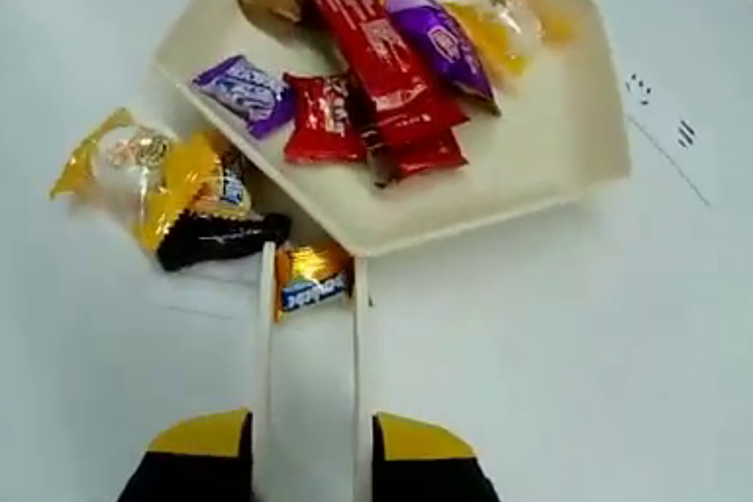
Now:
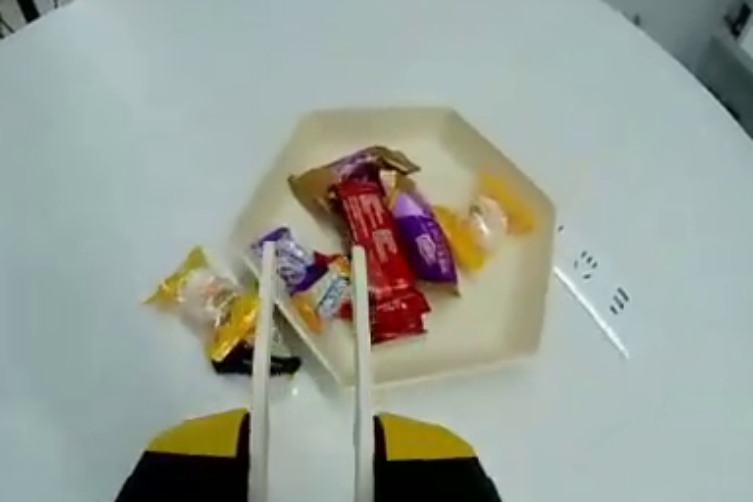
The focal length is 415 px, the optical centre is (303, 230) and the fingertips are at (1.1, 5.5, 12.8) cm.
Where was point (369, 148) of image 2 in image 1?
out of view
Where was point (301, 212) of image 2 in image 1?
[258, 36]
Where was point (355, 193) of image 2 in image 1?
out of view
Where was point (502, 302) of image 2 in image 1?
[558, 124]
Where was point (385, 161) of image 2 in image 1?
out of view
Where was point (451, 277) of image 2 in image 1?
[484, 85]
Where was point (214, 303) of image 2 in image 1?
[138, 160]
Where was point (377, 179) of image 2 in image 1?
out of view
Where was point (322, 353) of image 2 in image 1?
[314, 203]
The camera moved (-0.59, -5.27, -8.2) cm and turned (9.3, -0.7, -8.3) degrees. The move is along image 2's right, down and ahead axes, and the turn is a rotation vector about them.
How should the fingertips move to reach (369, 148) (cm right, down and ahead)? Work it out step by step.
Same point in image 1: out of view, so can't triangulate
Estimated depth ≈ 28.5 cm
Right of the camera ≈ 4.6 cm
Down from the camera ≈ -5.8 cm
From the fingertips = (right, down, depth) − fingertips = (4.6, -5.8, 28.5) − (1.1, 5.5, 12.8) = (3.5, -11.3, 15.7) cm
If I closed now, would that point be between the fingertips? no
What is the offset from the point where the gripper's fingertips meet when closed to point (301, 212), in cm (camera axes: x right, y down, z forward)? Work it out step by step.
Same point in image 1: (258, 36)
Lens distortion: too large to triangulate
Estimated depth ≈ 28.1 cm
Right of the camera = (x − centre x) × depth ÷ focal length = (301 − 303) × 28.1 ÷ 415 = -0.1 cm
Down from the camera = (y − centre y) × depth ÷ focal length = (212 − 230) × 28.1 ÷ 415 = -1.2 cm
From the fingertips = (right, down, depth) − fingertips = (-0.1, -1.2, 28.1) − (1.1, 5.5, 12.8) = (-1.2, -6.7, 15.3) cm
If I closed now, would that point be between the fingertips? no
